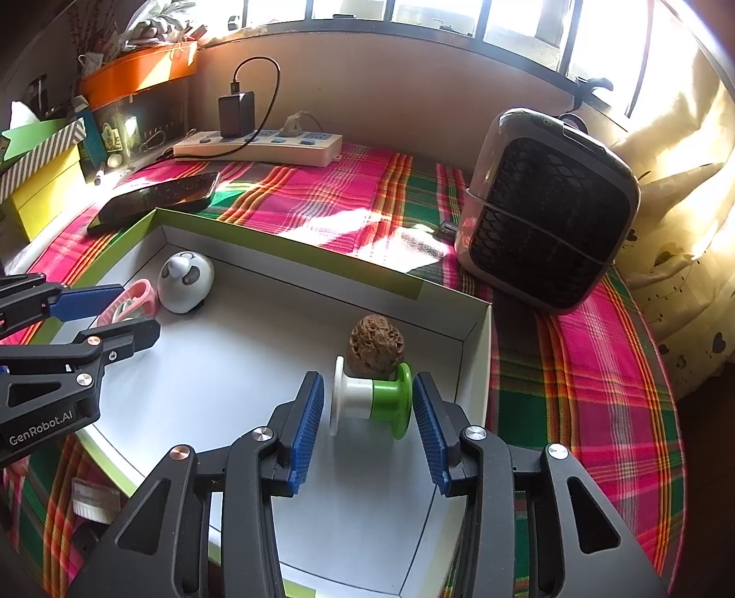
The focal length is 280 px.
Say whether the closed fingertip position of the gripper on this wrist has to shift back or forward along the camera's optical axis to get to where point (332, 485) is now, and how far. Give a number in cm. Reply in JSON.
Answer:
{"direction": "back", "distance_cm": 2.5}

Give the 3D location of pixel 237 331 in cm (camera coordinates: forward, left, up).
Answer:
(14.6, 7.1, -1.3)

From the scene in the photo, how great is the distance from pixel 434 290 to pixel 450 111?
1.182 ft

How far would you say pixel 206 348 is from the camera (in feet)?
0.45

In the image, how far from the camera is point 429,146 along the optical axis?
38.5 centimetres

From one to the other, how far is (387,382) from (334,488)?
0.05 meters

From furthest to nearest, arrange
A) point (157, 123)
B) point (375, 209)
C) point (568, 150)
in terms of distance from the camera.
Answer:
point (157, 123), point (375, 209), point (568, 150)

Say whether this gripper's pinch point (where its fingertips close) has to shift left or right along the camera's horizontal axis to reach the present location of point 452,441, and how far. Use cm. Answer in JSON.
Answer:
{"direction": "right", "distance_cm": 2.4}

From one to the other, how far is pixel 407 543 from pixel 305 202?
0.26m

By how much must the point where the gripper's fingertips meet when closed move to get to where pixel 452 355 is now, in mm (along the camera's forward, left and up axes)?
(23, -47, 10)

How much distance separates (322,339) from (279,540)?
10.4 cm

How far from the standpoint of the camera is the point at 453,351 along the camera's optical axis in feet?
0.51

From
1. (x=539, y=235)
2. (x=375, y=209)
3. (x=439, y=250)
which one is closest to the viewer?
(x=539, y=235)

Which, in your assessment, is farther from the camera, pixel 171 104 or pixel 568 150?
pixel 171 104

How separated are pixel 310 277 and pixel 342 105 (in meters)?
0.37

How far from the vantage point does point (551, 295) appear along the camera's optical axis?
6.59 inches

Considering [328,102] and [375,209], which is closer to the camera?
[375,209]

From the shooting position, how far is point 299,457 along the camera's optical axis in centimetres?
7.5

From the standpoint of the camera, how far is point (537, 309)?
0.625ft

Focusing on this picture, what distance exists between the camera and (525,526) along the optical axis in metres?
0.09

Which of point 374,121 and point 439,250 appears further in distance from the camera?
point 374,121

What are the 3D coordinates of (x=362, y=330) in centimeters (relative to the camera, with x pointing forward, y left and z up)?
(12.6, 0.1, -1.0)

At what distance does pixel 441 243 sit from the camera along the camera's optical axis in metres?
0.23

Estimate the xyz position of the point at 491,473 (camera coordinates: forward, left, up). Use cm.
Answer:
(5.9, -3.3, -4.3)

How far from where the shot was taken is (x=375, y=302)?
0.16m

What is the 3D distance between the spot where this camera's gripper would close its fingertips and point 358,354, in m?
0.02

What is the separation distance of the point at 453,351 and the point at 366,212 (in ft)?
0.50
